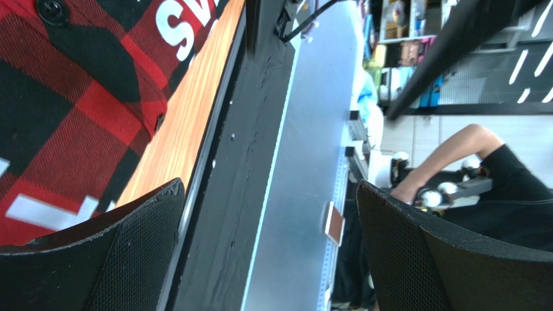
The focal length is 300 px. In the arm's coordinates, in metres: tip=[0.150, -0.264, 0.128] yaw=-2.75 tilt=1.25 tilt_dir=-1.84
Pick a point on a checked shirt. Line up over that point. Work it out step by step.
Checked shirt: pixel (42, 85)
Going straight down, the gripper lands at: (117, 172)
Gap right in the image ~ -0.065 m
Gap up in the image ~ 0.047 m
Image right, in the arm's axes = (cos(yaw), sin(yaw)) = (cos(-2.75), sin(-2.75)) = (-0.924, -0.382)
Image up, in the arm's axes = (-sin(yaw), cos(yaw)) = (0.382, -0.924)
Move = gap right * image right + gap up * image up = -0.065 * (-0.924, -0.382) + 0.047 * (0.382, -0.924) = (0.078, -0.019) m
Target = tip + move = (0.150, -0.264) + (0.078, -0.019) = (0.228, -0.283) m
Distance to move = sqrt(0.078**2 + (-0.019)**2) = 0.080 m
Lined up to begin with (within 0.02 m)? 0.080 >= 0.02, so no
